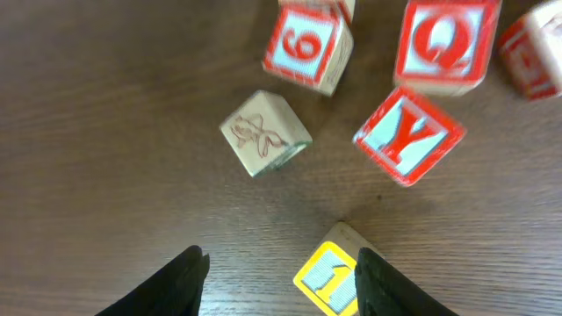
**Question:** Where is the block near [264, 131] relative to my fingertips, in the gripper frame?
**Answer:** Left: 0.3 inches / up: 0.9 inches / forward: 2.5 inches

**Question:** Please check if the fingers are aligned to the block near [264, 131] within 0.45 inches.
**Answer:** No

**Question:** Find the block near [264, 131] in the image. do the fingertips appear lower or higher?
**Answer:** Lower

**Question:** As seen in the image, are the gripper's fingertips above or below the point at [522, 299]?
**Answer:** Above

